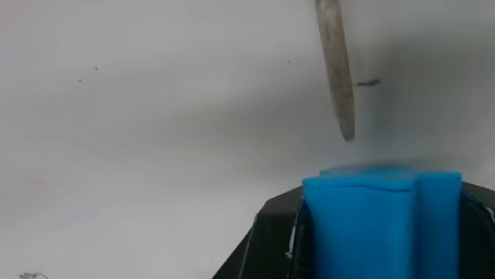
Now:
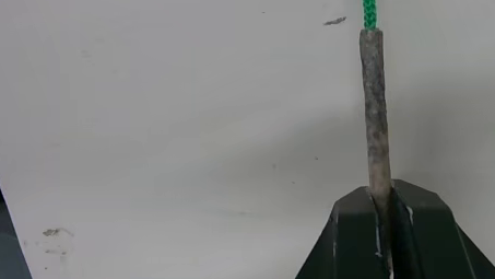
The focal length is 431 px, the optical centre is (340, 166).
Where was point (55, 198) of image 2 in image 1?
[34, 239]
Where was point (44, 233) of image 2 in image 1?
[20, 276]
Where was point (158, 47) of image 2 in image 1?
[165, 86]
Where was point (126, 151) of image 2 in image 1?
[118, 198]
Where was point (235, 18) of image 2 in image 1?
[256, 64]
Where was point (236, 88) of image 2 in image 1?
[248, 144]
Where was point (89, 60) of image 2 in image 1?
[84, 90]
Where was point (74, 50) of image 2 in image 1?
[68, 77]
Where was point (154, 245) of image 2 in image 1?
out of view
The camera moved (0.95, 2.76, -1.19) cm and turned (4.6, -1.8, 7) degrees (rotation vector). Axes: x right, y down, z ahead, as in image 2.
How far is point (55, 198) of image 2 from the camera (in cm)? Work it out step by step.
Match in image 1: (34, 239)
Lens distortion: small
With the camera's turn undone = (34, 239) rotated by (-4.6, 1.8, -7) degrees = (61, 309)
Parallax in y = 309 − 198 = 111 px
Pixels from centre = 309 − 166 = 143 px
Depth = (focal length × move down − pixels from centre × move ahead) / parallax = (431 × 2.76 − 143 × (-1.19)) / 111 = (1189.56 − (-170.17)) / 111 = 1359.73 / 111 = 12.2 cm
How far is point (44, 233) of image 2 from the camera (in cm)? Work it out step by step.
Match in image 1: (20, 276)
Lens distortion: too large to triangulate
Depth ≈ 12.0 cm
